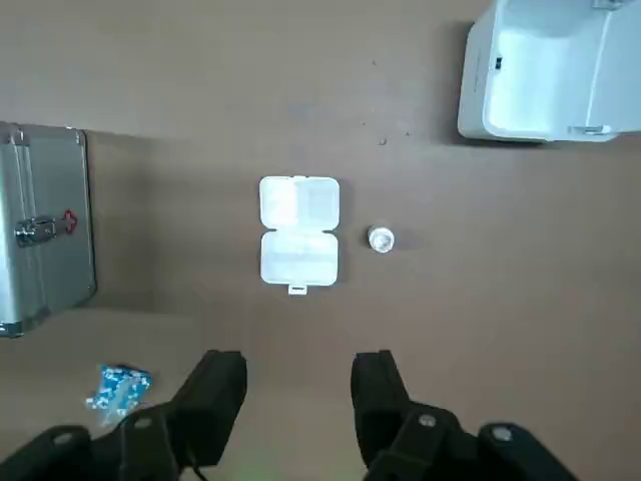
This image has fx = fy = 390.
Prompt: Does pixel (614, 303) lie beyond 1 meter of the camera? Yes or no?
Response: No

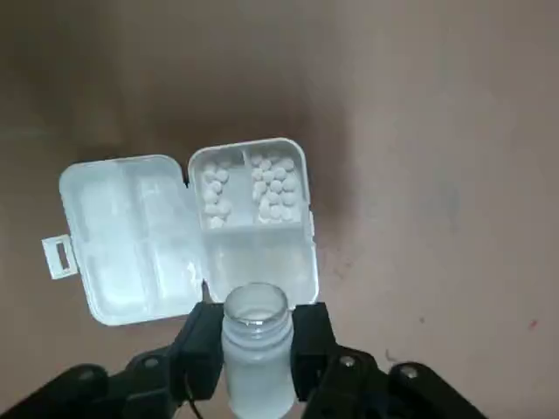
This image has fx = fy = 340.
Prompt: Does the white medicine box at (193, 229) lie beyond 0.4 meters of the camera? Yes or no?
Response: No

